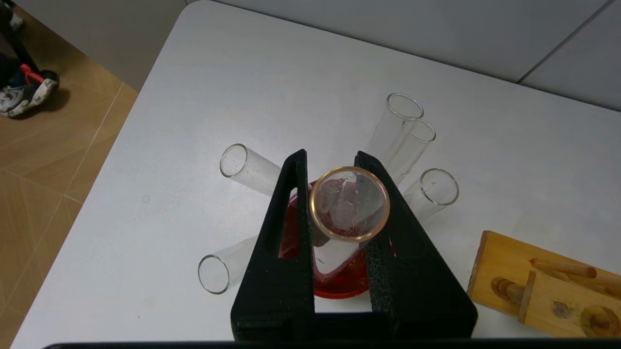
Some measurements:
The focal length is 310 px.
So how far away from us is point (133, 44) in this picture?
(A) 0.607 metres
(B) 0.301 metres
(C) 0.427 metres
A
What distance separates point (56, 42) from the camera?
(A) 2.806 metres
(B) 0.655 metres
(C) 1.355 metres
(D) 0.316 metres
C
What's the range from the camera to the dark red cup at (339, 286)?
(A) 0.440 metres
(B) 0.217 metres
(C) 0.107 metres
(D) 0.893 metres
B
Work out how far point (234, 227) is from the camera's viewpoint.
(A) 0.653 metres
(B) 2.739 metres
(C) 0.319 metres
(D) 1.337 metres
C
